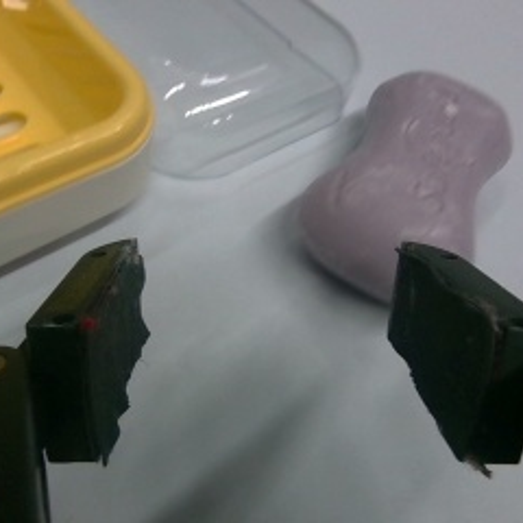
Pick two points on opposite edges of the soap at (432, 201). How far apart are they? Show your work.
Real span ≈ 4.3 cm
Edges: (355, 146), (475, 231)
Span in the image = √((475 − 355)² + (231 − 146)²) = 147 px
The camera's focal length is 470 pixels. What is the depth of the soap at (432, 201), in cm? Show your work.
Depth = focal length × real span ÷ span in the image = 470 × 4.3 ÷ 147 = 13.7 cm
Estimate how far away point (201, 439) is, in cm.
11.8
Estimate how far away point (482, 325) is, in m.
0.071
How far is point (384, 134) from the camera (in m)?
0.146
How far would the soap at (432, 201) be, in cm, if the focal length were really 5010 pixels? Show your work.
Depth = focal length × real span ÷ span in the image = 5010 × 4.3 ÷ 147 = 146.6 cm
